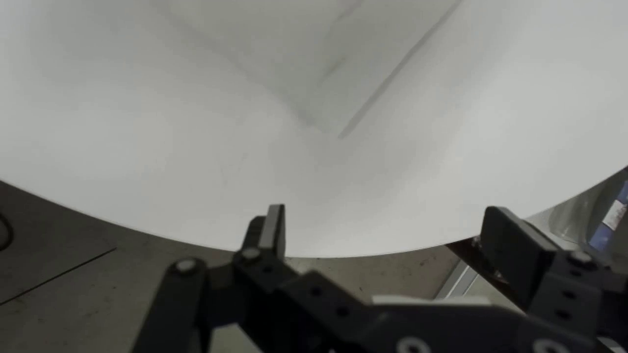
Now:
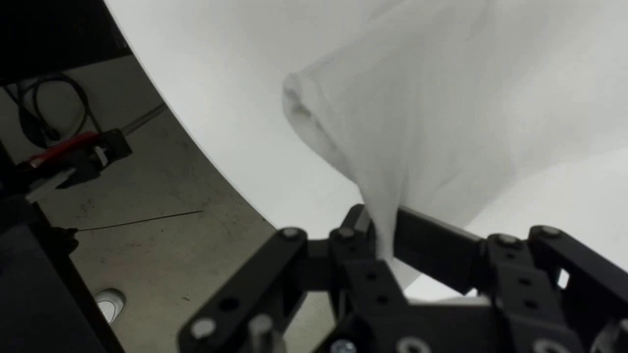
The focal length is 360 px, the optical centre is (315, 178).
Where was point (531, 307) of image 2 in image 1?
on the gripper
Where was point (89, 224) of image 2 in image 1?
[31, 314]
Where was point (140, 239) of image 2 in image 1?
[94, 306]
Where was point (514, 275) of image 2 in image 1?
on the gripper
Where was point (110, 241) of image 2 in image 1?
[62, 321]
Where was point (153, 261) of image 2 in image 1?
[117, 321]
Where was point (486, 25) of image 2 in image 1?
out of view
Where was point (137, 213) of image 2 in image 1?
[78, 281]
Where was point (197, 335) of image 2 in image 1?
on the gripper
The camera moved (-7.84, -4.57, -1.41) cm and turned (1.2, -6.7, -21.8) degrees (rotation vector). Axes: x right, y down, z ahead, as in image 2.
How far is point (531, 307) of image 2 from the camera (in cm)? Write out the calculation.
Same point in image 1: it moves with the camera, so can't triangulate
Depth ≈ 8.7 cm
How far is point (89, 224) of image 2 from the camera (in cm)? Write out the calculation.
Same point in image 1: (31, 314)
Lens distortion: small
Corrected for the turn = (31, 314) rotated by (-1.2, 6.7, 21.8) degrees = (64, 212)
Disparity in x = 64 - 89 = -25 px
Pixels from centre = 64 - 315 = -251 px
Depth = (focal length · move right - pixels from centre · move ahead) / disparity = (360 · (-7.84) - (-251) · (-1.41)) / (-25) = (-2822.4 - 353.91) / (-25) = -3176.31 / (-25) = 127.1 cm
